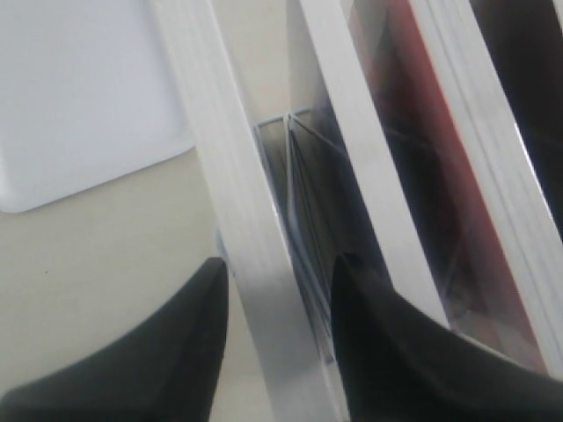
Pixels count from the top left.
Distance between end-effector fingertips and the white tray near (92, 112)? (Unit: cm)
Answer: 30.8
